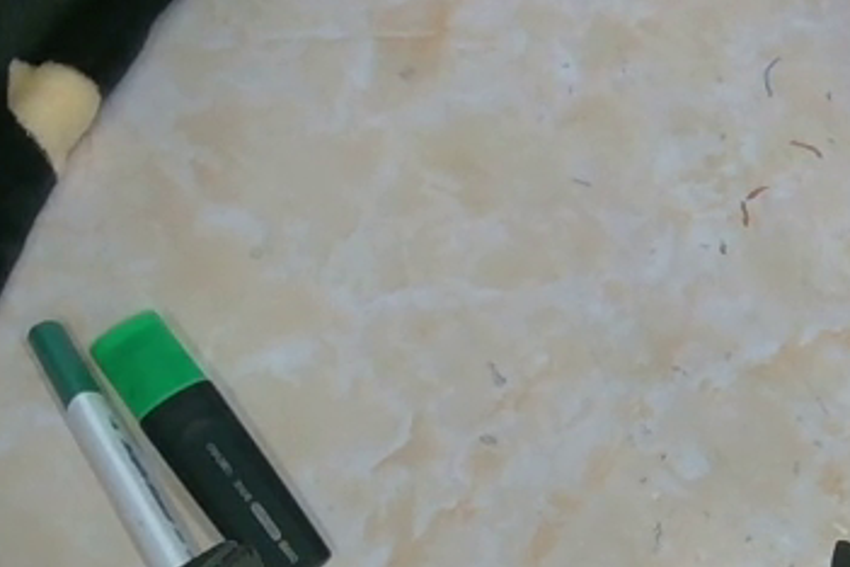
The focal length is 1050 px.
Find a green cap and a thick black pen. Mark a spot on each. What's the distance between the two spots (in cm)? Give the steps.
Green cap: at (139, 352), depth ≈ 34.7 cm
Thick black pen: at (190, 422), depth ≈ 34.1 cm
Gap across the image ≈ 3.0 cm
Depth gap = 34.7 − 34.1 = 0.6 cm
Straight-line distance = √(gap across the image² + depth gap²) = √(3.0² + 0.6²) = 3.1 cm
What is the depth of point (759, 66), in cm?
45.1
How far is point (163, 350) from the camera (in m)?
0.348
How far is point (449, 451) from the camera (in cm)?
36.9
